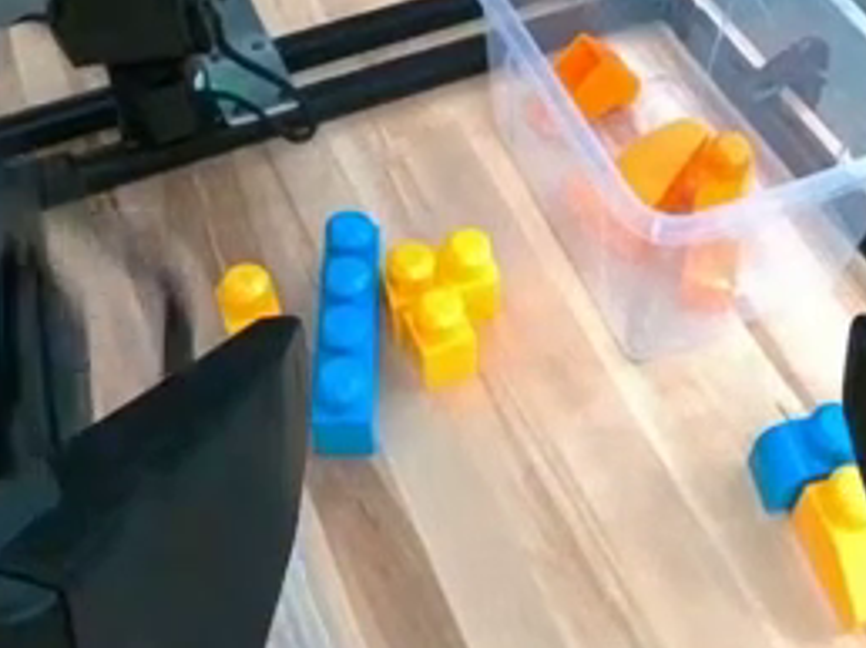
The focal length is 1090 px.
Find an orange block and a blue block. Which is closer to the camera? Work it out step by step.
Orange block: pixel (595, 75), depth ~ 73.5 cm
Blue block: pixel (344, 387), depth ~ 56.1 cm
Depths: 56.1 < 73.5
Closer: blue block
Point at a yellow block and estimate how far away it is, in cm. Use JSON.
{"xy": [837, 525], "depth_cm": 52.8}
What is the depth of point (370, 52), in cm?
80.4
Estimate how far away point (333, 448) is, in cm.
58.2
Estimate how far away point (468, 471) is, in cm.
58.6
